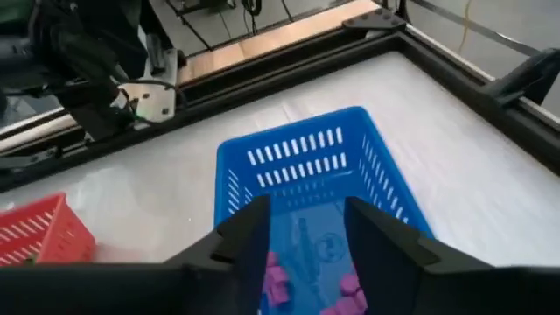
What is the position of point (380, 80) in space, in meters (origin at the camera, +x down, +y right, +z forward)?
(-0.097, 0.122, 0.345)

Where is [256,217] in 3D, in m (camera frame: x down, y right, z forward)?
(0.018, -0.007, 0.086)

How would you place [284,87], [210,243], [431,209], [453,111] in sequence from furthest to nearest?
[284,87] → [453,111] → [431,209] → [210,243]

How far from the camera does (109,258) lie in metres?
0.25

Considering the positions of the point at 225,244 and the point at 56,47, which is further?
the point at 56,47

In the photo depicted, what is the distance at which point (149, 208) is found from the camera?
28.5 cm

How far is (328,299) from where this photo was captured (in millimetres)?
192

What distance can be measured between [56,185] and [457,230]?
1.374ft

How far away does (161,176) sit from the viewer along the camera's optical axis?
12.17 inches

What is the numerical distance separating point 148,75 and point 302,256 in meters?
0.31

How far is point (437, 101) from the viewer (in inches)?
11.80

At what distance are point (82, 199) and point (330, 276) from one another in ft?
0.91

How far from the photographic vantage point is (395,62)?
0.36m

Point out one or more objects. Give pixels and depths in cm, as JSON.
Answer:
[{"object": "blue basket", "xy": [297, 143], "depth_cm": 22.7}]

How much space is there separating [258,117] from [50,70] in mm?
204

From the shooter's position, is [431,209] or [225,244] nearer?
[225,244]

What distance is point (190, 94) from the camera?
38.0 centimetres

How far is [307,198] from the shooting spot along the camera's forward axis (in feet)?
0.81
